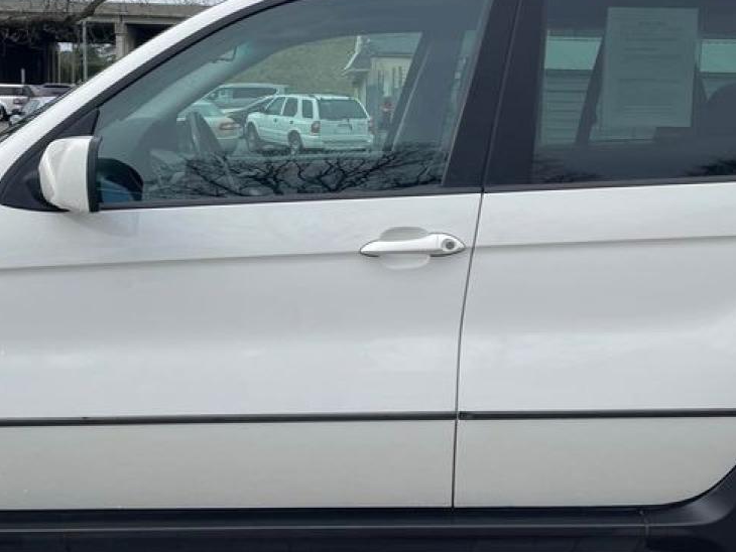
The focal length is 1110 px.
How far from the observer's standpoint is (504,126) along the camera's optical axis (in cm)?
288

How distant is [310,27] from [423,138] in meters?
0.46

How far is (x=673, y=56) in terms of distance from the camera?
3000mm

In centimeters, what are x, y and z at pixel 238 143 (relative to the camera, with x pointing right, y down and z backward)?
(-34, -35, -290)

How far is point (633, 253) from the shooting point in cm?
285

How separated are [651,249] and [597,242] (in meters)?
0.14

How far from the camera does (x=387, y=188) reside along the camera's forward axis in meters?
2.85

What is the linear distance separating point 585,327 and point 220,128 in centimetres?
108

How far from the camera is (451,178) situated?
286 cm

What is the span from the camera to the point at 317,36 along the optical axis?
301cm

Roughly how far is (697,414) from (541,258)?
22.6 inches

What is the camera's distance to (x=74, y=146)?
2.61 m

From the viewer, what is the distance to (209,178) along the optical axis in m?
2.87

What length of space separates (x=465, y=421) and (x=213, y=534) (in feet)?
2.37

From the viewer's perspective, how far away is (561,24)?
9.74 ft

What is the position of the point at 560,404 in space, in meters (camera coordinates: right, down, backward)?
(0.49, 0.33, -2.87)

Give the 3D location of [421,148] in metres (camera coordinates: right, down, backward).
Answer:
(0.14, -0.34, -2.89)

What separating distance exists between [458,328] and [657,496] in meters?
0.72
